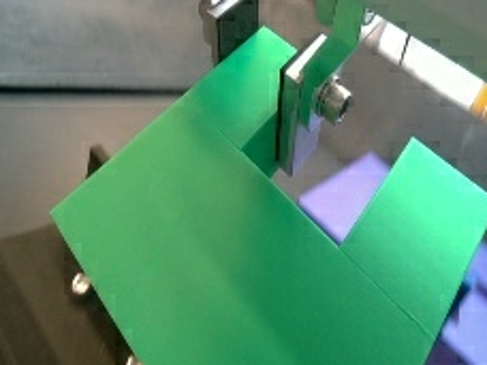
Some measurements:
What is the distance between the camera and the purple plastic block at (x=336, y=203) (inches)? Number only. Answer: 11.6
